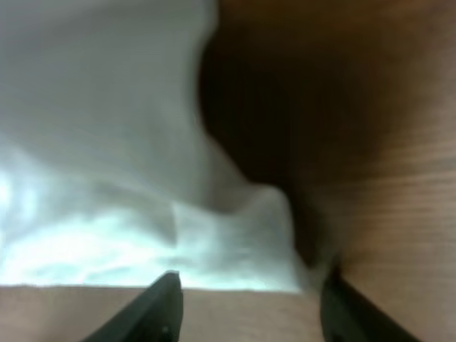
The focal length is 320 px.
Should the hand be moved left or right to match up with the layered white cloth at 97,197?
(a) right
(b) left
b
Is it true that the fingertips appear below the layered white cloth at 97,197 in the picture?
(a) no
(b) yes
b
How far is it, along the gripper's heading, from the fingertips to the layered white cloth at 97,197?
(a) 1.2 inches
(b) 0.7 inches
a
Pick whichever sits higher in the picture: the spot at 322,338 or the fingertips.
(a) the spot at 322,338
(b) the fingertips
b
